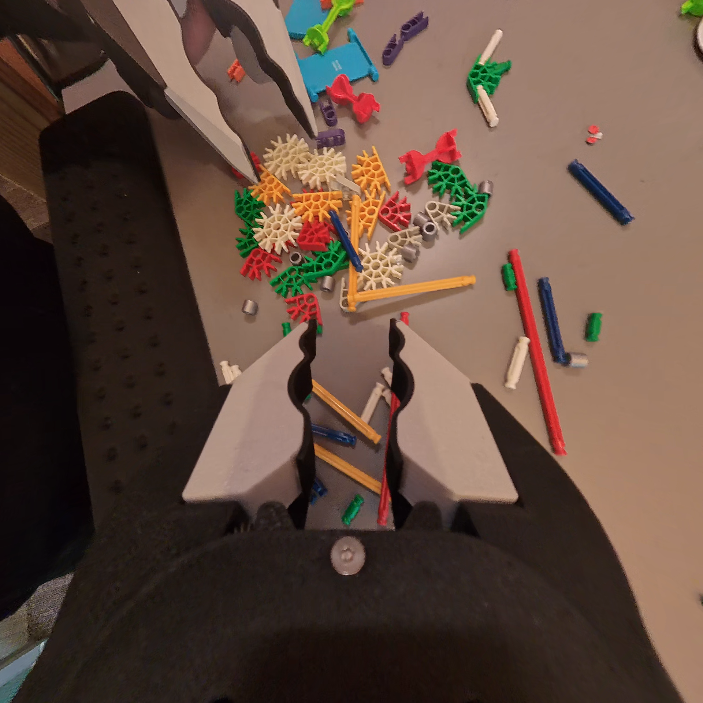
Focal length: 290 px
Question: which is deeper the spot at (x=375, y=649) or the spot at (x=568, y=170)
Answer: the spot at (x=568, y=170)

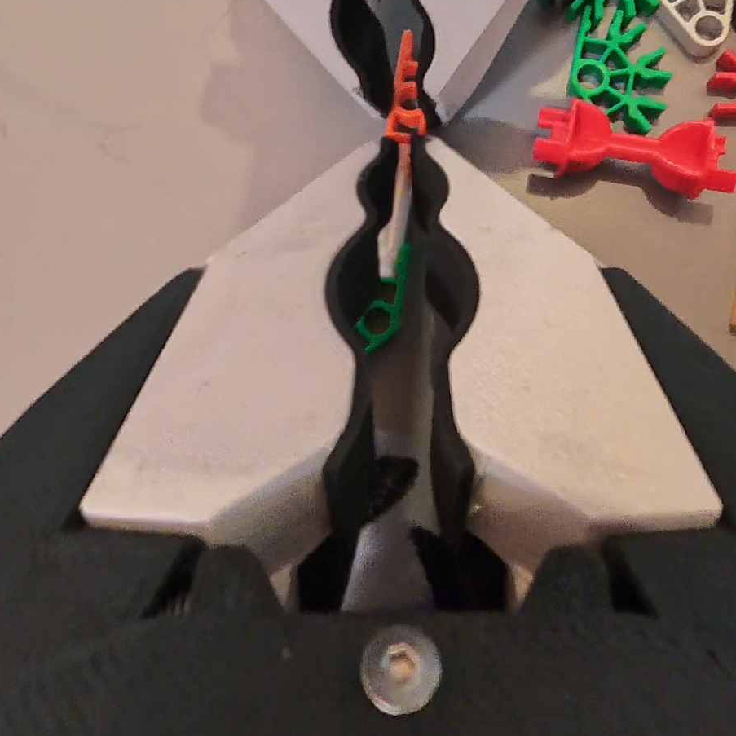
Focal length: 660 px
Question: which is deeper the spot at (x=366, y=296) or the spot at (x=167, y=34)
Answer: the spot at (x=167, y=34)

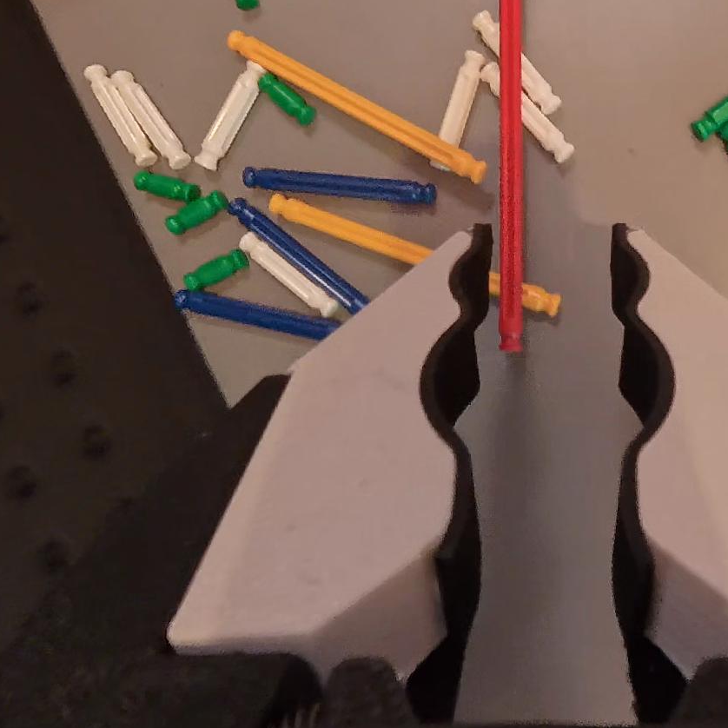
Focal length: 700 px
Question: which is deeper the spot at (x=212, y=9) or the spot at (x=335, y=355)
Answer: the spot at (x=212, y=9)

